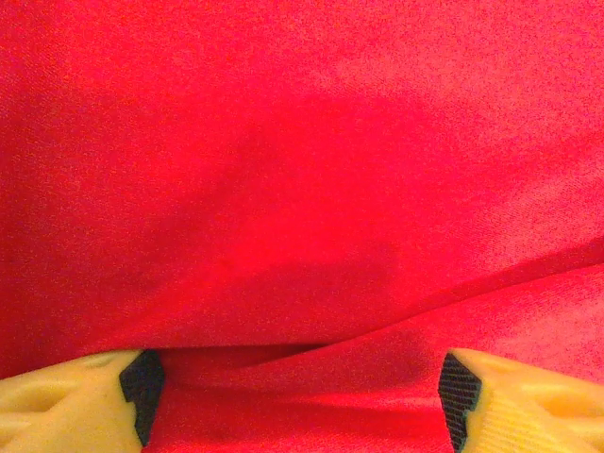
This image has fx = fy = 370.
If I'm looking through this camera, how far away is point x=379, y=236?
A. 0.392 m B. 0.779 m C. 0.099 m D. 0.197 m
C
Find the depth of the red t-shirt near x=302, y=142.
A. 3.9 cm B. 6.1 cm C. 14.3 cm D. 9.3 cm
D
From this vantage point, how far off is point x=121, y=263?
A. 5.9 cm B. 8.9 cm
B
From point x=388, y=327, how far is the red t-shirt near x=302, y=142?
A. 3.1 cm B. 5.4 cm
B
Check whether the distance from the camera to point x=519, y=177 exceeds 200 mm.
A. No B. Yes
A
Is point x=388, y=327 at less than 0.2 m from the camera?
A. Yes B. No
A
